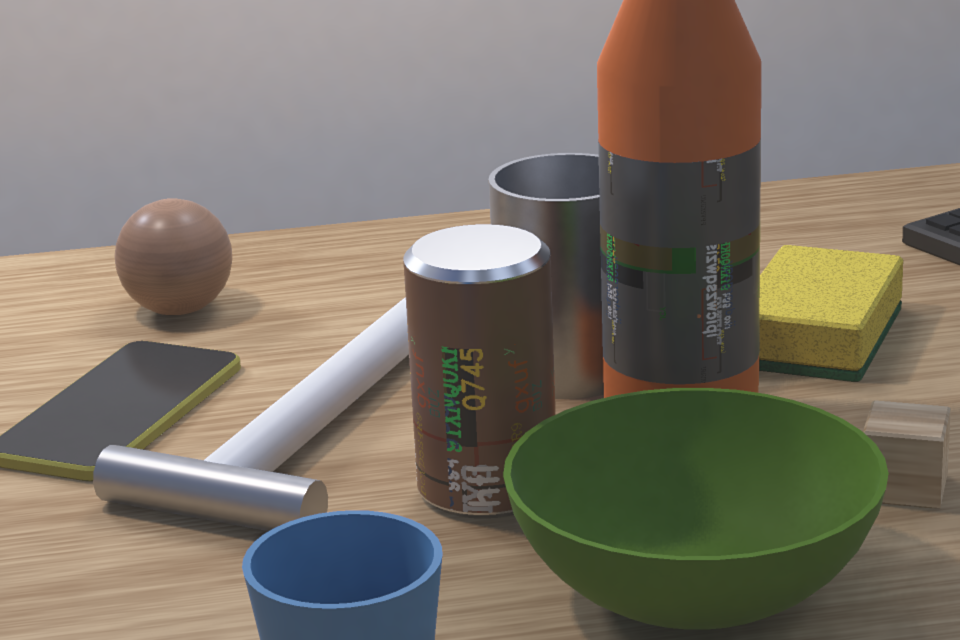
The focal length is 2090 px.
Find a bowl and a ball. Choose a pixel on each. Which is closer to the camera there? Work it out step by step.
Bowl: pixel (695, 502), depth ≈ 93.5 cm
Ball: pixel (173, 256), depth ≈ 116.2 cm
Depths: 93.5 < 116.2
Answer: bowl
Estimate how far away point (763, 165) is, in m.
1.527
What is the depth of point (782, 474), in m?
0.925
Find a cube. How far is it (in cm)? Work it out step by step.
Pixel: (912, 450)
Edge pixels: (901, 505), (909, 403)
Size in the image = √((909 - 901)² + (505 - 403)²) = 102 px
Actual size ≈ 4.8 cm
Distance from the camera = focal length · actual size / size in the image = 2090 · 4.8 / 102 = 98.4 cm
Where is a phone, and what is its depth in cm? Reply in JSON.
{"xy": [115, 407], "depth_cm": 106.7}
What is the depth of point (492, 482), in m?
0.945
